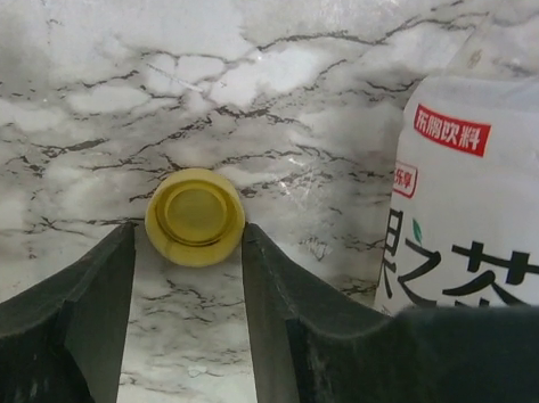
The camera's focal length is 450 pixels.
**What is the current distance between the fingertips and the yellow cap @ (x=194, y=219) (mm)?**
6 millimeters.

